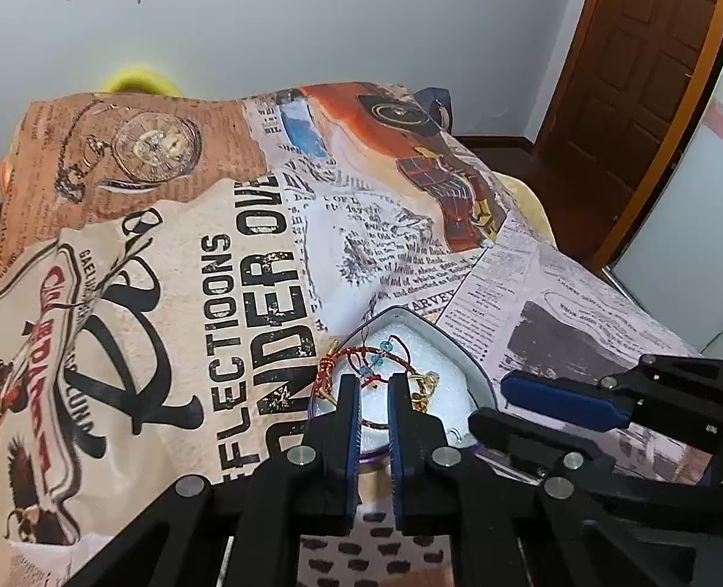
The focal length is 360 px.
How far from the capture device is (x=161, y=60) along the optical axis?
89.4 cm

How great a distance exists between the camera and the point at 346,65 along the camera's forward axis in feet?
4.05

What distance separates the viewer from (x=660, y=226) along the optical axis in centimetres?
88.6

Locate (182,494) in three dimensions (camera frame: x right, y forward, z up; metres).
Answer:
(-0.040, 0.064, -0.044)

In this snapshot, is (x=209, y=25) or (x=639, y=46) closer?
(x=209, y=25)

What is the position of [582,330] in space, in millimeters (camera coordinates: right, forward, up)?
(180, 257, -31)

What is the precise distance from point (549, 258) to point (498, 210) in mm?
100

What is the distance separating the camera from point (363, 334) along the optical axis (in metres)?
0.21

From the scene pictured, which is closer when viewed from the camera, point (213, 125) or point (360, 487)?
point (360, 487)

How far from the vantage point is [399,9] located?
110.9 centimetres

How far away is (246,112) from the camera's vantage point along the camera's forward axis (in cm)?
59.9

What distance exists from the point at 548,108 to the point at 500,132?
34.5 centimetres

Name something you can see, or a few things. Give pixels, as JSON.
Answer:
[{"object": "wooden door", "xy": [654, 73]}]

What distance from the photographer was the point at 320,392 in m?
0.18

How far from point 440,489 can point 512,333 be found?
206 mm

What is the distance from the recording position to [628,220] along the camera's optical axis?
3.187 feet

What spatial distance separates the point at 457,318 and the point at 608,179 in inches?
72.82
